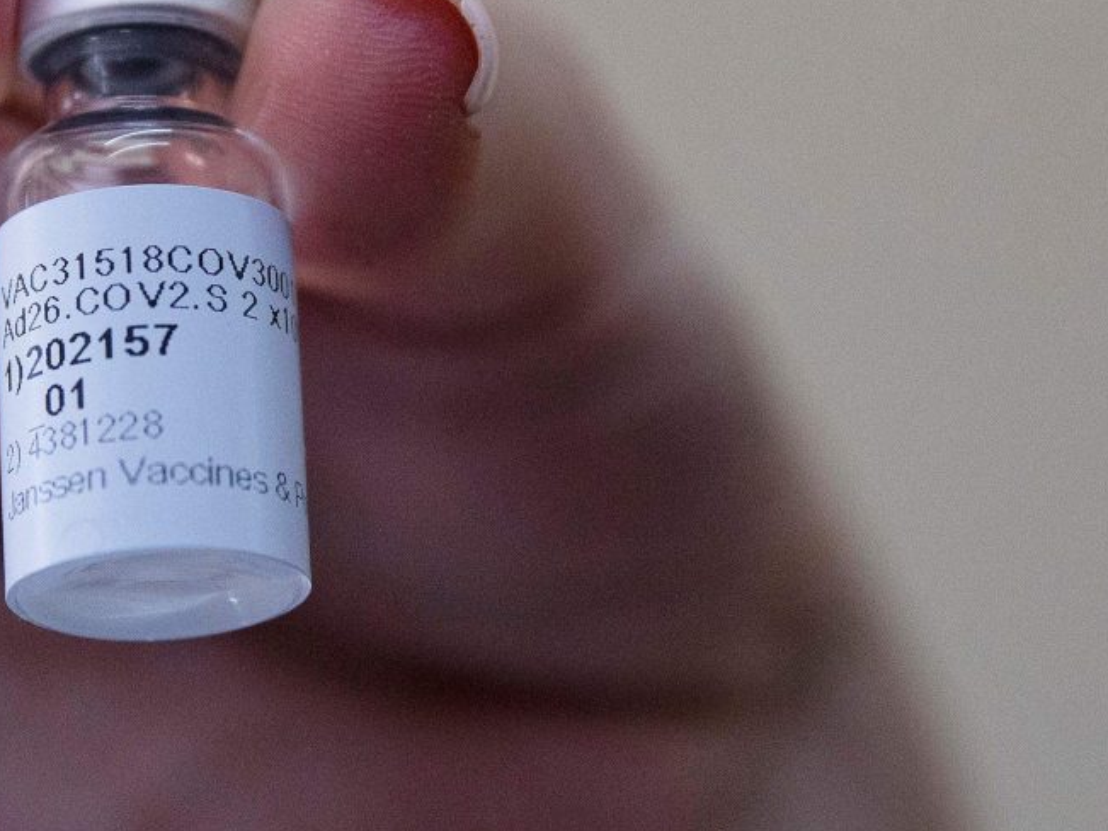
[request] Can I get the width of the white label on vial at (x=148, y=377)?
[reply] 1.4 cm
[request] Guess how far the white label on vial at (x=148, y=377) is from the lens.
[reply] 15.5 cm
